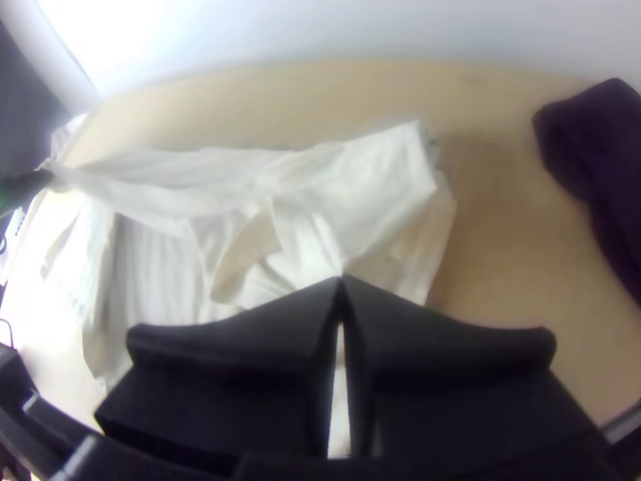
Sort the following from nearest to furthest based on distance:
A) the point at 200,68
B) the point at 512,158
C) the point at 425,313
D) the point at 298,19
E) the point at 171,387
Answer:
the point at 171,387 < the point at 425,313 < the point at 512,158 < the point at 298,19 < the point at 200,68

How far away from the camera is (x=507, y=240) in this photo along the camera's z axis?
0.688 feet

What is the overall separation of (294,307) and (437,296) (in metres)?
0.166

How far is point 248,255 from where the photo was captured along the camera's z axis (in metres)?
0.245

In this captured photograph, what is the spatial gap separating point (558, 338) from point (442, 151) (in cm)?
19.6

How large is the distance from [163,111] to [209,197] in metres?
0.314

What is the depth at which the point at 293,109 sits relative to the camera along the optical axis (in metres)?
0.351

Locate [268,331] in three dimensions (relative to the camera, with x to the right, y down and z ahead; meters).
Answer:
(-0.010, 0.017, 0.055)

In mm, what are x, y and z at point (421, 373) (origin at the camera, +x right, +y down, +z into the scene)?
(13, 19, 38)

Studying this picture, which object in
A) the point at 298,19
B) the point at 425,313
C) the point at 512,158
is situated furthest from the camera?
the point at 298,19

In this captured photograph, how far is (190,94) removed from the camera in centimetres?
46.1

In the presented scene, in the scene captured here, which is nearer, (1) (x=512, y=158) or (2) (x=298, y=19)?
(1) (x=512, y=158)

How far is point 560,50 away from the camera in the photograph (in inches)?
11.74

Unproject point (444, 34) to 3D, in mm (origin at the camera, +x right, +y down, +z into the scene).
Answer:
(193, -321, 371)

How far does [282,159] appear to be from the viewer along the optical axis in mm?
269

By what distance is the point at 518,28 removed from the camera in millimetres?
306

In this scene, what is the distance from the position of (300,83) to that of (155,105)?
323mm

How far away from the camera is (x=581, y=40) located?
261 mm

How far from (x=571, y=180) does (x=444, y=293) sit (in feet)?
0.508

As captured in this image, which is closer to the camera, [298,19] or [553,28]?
[553,28]

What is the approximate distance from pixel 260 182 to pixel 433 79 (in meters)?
0.235

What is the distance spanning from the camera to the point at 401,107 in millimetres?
303
